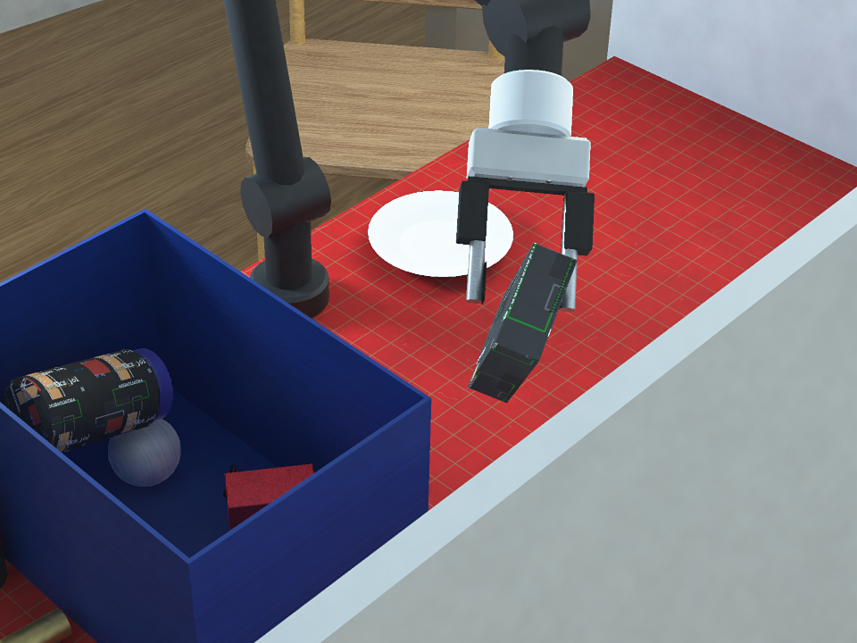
<question>Taking the jar seen at (93, 397) as the closer one, how much farther is the plate seen at (430, 234)?
(A) 2.3ft (B) 0.9ft (C) 0.6ft (D) 1.5ft</question>
<answer>(D) 1.5ft</answer>
<question>The box seen at (522, 322) or the surface at (42, 329), which one's closer?
(A) the box seen at (522, 322) (B) the surface at (42, 329)</question>
<answer>(A) the box seen at (522, 322)</answer>
<question>What's nearer the camera in this picture, the surface at (138, 396) or the surface at (598, 262)?
(A) the surface at (598, 262) (B) the surface at (138, 396)</question>
<answer>(B) the surface at (138, 396)</answer>
<question>Could you check which is nearer to the camera, the surface at (273, 262) or the surface at (736, 102)?
(A) the surface at (273, 262) (B) the surface at (736, 102)</question>
<answer>(A) the surface at (273, 262)</answer>
<question>Who's closer to the camera, the surface at (508, 211) or the ball seen at (145, 454)?
(A) the ball seen at (145, 454) (B) the surface at (508, 211)</question>
<answer>(A) the ball seen at (145, 454)</answer>
<question>From this vantage point, how far off is the surface at (498, 345)?
(A) 1.1ft (B) 2.1ft (C) 4.2ft</question>
<answer>(C) 4.2ft</answer>
